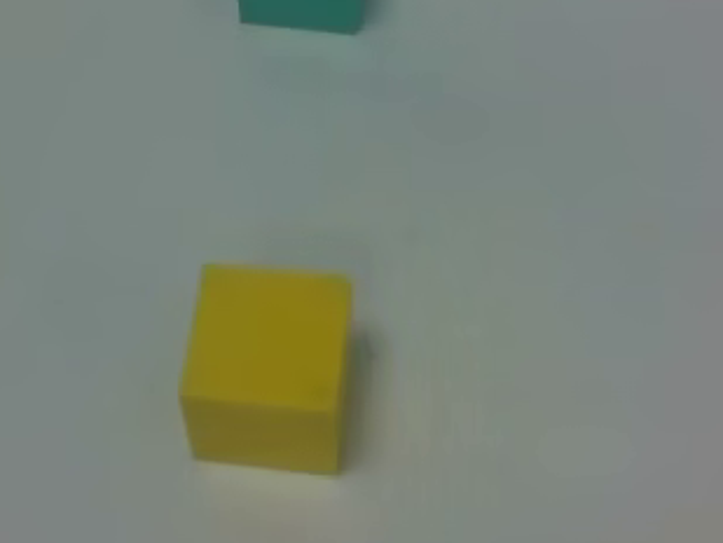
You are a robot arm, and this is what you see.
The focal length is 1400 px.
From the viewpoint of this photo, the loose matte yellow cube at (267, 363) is 32cm away.
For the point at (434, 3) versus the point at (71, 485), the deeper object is the point at (434, 3).
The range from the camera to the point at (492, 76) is 42cm.
